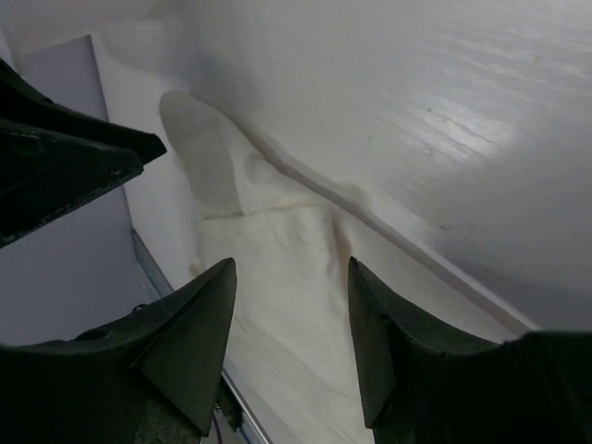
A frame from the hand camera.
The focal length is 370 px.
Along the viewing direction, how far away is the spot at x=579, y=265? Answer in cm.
10.8 centimeters
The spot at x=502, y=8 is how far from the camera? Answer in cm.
10.3 centimeters
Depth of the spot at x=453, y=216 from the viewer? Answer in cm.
13.8 centimeters
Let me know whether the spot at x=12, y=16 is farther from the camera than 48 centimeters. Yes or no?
No
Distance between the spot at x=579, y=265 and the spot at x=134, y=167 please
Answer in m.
0.205 meters
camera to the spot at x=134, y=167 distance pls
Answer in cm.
20.7 centimeters
